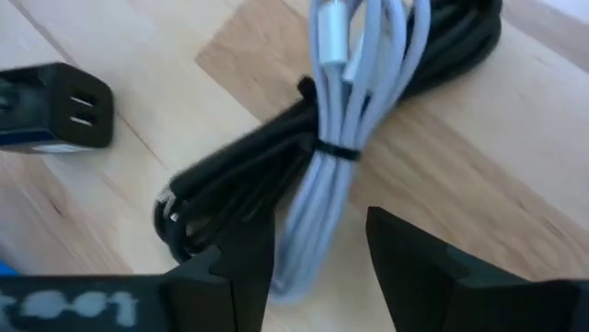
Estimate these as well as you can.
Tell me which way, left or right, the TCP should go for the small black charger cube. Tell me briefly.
Confirmed: left.
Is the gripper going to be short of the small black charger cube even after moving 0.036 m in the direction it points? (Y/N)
N
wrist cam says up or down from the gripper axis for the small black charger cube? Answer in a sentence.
Go up.
